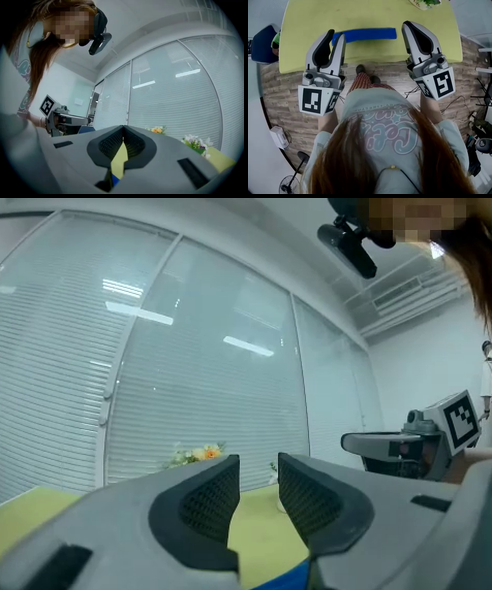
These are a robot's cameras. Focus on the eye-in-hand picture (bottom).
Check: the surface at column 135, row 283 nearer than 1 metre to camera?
yep
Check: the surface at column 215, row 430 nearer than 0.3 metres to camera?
nope
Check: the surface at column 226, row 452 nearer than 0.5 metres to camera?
nope
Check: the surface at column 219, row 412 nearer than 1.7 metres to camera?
yep
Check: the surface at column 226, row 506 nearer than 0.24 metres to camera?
yep
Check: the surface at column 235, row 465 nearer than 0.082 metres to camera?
nope
